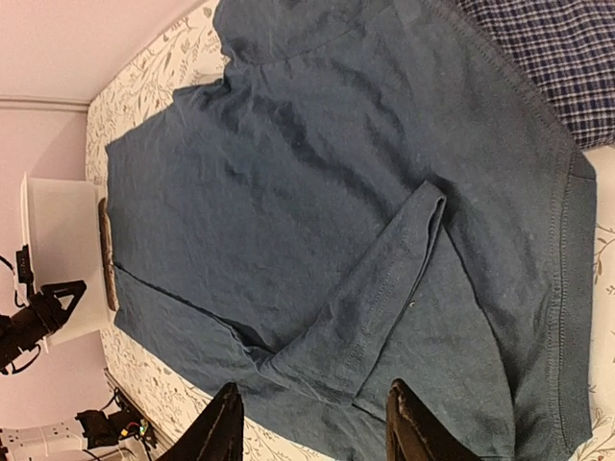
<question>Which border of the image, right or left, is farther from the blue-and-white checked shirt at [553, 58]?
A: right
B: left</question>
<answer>B</answer>
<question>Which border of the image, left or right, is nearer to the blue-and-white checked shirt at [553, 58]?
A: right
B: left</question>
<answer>A</answer>
